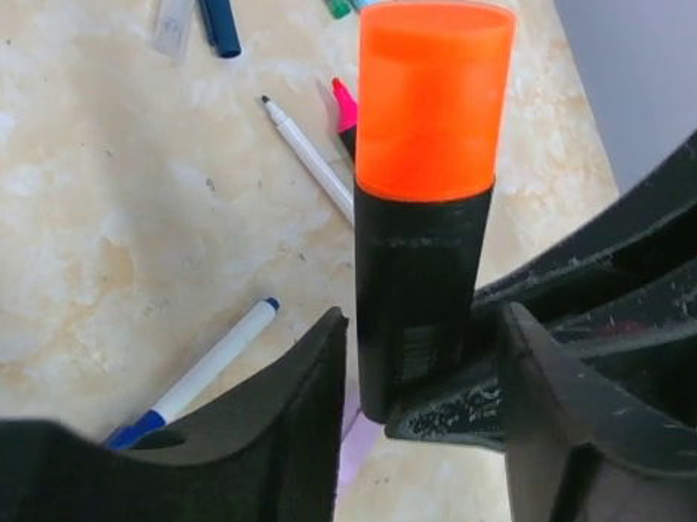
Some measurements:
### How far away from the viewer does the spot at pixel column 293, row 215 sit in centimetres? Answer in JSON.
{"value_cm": 32.4}

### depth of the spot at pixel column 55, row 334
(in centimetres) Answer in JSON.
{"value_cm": 24.9}

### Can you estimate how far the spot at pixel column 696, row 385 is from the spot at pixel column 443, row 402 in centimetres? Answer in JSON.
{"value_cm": 6.6}

